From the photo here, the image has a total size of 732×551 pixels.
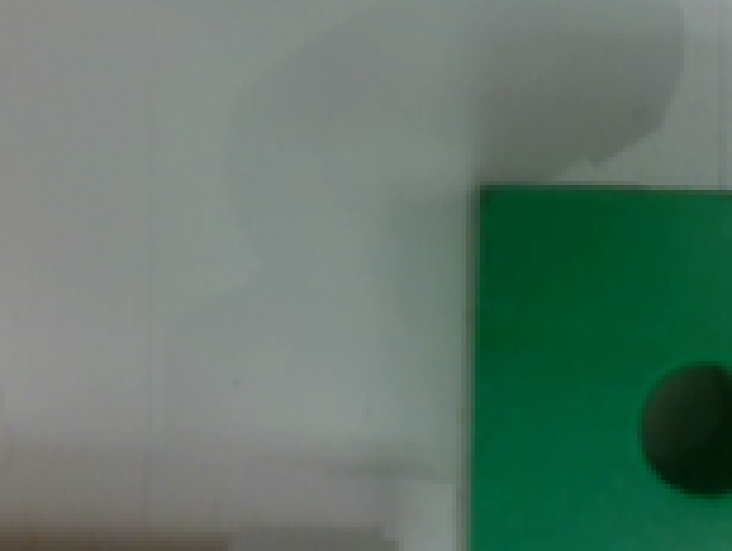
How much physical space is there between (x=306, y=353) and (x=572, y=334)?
1.88 inches

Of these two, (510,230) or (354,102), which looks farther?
(354,102)

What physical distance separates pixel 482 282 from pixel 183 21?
65 millimetres

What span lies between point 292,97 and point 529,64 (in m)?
0.04

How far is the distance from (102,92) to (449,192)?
53 millimetres

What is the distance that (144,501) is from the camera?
0.714 feet

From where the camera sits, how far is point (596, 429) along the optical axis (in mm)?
184

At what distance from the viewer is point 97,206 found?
21.7cm

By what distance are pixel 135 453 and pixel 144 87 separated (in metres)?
0.05

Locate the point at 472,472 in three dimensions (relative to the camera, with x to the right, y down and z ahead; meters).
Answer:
(0.014, 0.025, 0.185)

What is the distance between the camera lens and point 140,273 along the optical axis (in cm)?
21.7

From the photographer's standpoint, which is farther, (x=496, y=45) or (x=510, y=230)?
(x=496, y=45)

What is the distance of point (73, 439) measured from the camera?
0.22 meters

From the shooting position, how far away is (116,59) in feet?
0.71

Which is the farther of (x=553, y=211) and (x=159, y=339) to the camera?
(x=159, y=339)

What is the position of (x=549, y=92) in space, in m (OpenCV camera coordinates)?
(0.027, -0.027, 0.214)

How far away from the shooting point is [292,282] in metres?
0.22

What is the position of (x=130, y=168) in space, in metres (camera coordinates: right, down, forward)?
(-0.034, -0.016, 0.216)

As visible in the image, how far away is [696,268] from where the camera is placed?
0.599 feet

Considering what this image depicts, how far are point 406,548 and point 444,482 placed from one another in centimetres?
1.1

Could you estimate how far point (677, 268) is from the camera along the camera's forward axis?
0.599 ft
